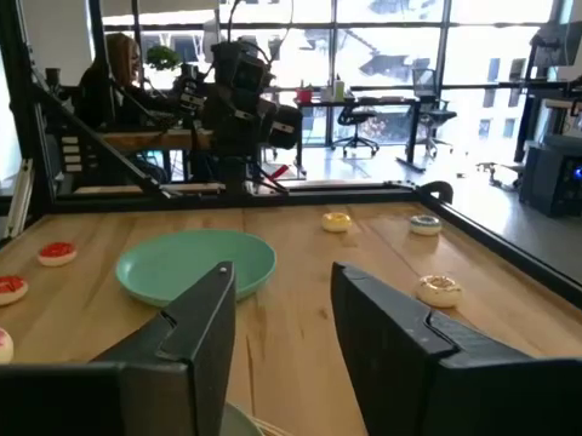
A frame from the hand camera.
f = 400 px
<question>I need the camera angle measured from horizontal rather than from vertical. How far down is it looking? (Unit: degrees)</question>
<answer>21</answer>
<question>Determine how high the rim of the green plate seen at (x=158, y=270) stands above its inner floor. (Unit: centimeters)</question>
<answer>2.0</answer>
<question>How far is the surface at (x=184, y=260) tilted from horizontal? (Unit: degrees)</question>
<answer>5</answer>
